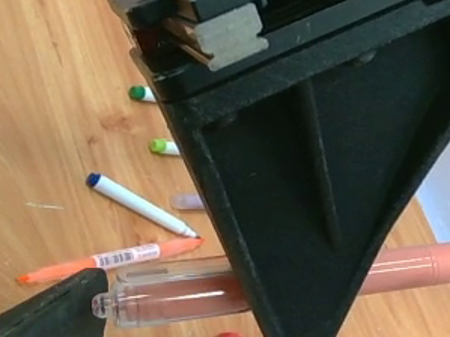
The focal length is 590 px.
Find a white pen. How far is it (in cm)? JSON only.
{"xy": [101, 184], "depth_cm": 36.2}
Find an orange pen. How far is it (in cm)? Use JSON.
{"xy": [151, 251], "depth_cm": 36.4}
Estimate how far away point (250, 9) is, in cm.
8.4
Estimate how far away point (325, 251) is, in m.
0.133
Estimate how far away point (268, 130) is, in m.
0.113
